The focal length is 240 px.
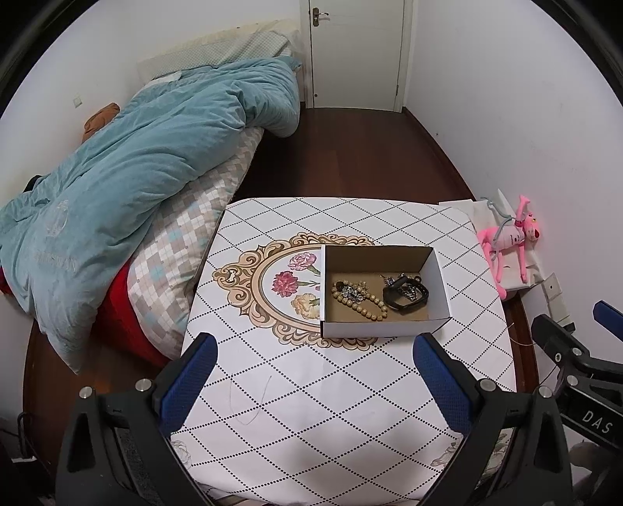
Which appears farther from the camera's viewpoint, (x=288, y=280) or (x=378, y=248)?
(x=288, y=280)

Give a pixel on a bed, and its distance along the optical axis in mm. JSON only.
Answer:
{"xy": [183, 249], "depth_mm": 427}

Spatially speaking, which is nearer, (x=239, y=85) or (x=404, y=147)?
(x=239, y=85)

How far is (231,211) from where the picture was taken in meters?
0.504

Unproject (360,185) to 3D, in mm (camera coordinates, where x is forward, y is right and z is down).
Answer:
(1249, 256, -434)

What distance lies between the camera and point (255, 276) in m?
0.409

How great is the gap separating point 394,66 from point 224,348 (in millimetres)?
2405

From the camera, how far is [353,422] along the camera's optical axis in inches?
10.75

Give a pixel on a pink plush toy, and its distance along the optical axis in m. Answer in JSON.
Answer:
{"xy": [505, 241], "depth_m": 0.683}

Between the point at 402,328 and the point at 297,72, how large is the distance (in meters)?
2.106

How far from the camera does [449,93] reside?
1054 mm

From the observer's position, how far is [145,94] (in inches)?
40.48

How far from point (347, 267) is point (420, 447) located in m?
0.313

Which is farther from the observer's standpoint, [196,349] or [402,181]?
[402,181]

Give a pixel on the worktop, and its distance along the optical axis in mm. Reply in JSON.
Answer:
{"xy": [312, 389], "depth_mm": 303}

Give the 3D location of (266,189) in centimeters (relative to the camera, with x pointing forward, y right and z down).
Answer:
(124.5, -25.9, -41.0)

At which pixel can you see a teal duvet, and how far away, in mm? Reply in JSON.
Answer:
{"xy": [129, 171], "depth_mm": 337}

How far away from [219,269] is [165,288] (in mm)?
112

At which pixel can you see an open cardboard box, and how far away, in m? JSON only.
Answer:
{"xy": [373, 329], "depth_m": 0.306}

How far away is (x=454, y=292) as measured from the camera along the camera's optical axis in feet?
1.237

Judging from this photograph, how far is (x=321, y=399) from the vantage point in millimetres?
294

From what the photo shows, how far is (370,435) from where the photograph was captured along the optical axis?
26.0 centimetres

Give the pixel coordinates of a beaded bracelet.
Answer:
(359, 300)
